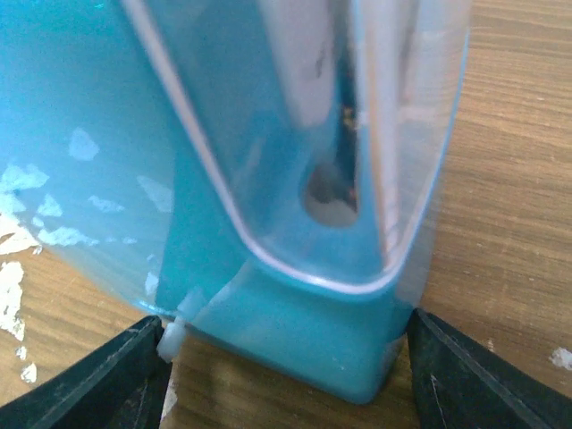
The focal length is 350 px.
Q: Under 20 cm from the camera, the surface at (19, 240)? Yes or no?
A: yes
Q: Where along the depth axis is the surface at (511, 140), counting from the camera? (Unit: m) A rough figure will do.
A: 0.13
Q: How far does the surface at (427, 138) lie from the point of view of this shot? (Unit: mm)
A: 133
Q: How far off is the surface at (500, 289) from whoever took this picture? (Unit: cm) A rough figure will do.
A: 10
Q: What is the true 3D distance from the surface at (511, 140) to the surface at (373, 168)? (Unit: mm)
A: 55
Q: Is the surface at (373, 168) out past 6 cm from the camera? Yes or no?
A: yes
